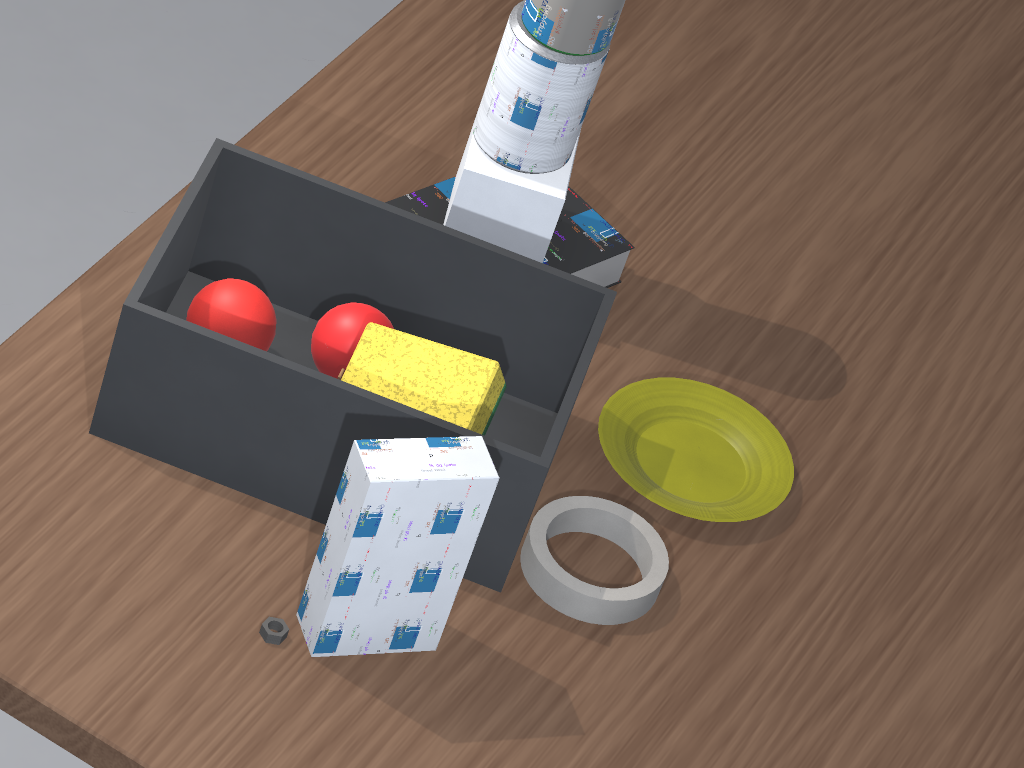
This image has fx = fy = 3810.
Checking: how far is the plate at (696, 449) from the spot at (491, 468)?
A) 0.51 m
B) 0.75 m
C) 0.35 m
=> C) 0.35 m
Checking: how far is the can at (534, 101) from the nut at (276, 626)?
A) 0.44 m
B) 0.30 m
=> A) 0.44 m
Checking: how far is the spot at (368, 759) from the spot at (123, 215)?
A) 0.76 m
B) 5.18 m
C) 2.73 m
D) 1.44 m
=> D) 1.44 m
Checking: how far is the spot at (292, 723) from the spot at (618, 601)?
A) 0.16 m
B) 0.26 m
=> B) 0.26 m
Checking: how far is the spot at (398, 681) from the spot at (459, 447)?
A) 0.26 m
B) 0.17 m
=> B) 0.17 m
